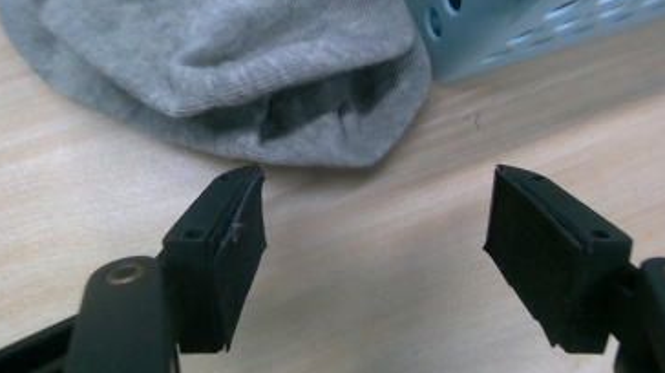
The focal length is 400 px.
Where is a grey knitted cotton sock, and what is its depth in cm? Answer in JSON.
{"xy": [245, 48], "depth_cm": 10.4}
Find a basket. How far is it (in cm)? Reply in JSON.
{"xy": [506, 4], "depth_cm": 8.6}
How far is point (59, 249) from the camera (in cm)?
11.8
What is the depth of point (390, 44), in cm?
11.5
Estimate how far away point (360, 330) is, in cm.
12.7
